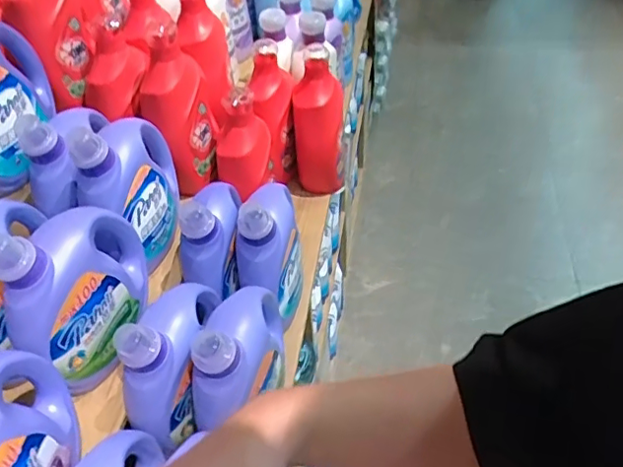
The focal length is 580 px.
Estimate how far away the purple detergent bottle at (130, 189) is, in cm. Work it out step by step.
Opposite edges: (121, 119), (150, 272)
Real size ≈ 26.4 cm
Size in pixels = sqrt((150 - 121)^2 + (272 - 119)^2) = 156 px
Distance from the camera = focal length * real size / size in pixels = 580 * 26.4 / 156 = 98.2 cm
